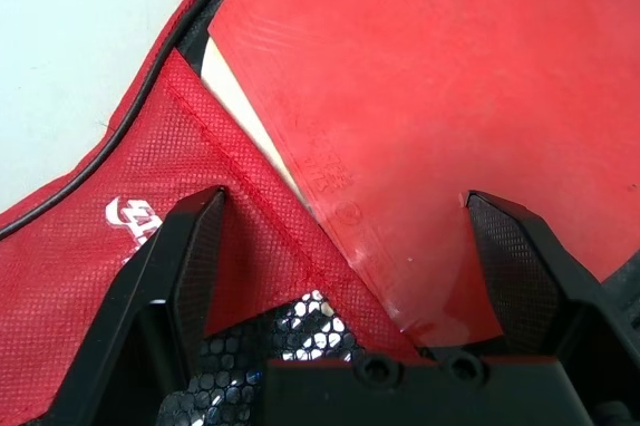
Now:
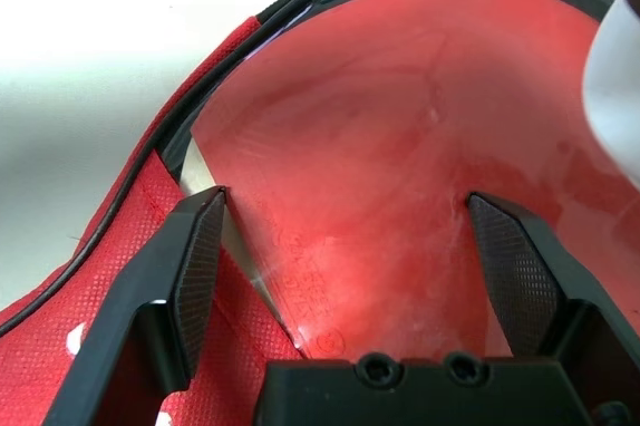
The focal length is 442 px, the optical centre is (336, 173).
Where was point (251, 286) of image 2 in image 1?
[271, 168]
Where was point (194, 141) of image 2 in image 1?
[212, 39]
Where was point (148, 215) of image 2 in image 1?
[174, 105]
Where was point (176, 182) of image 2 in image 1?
[198, 75]
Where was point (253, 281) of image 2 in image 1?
[273, 164]
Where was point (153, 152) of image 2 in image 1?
[174, 49]
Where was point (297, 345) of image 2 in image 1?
[315, 219]
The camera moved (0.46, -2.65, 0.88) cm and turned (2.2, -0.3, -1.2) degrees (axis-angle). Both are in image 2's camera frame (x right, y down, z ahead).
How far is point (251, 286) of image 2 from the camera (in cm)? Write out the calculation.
Same point in image 1: (271, 168)
Lens distortion: small
With the camera's turn undone = (271, 168) rotated by (-2.2, 0.3, 1.2) degrees = (273, 184)
Shift in y = 184 − 286 = -102 px
Pixels from centre = 184 − 173 = 11 px
Depth = (focal length × move down − pixels from centre × move ahead) ÷ shift = (442 × (-2.65) − 11 × 0.88) ÷ (-102) = (-1171.3 − 9.68) ÷ (-102) = -1180.98 ÷ (-102) = 11.6 cm
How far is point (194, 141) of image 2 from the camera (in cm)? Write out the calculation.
Same point in image 1: (212, 39)
Lens distortion: small
With the camera's turn undone = (212, 39) rotated by (-2.2, 0.3, 1.2) degrees = (218, 55)
Shift in y = 55 − 141 = -86 px
Pixels from centre = 55 − 173 = -118 px
Depth = (focal length × move down − pixels from centre × move ahead) ÷ shift = (442 × (-2.65) − (-118) × 0.88) ÷ (-86) = (-1171.3 − (-103.84)) ÷ (-86) = -1067.46 ÷ (-86) = 12.4 cm
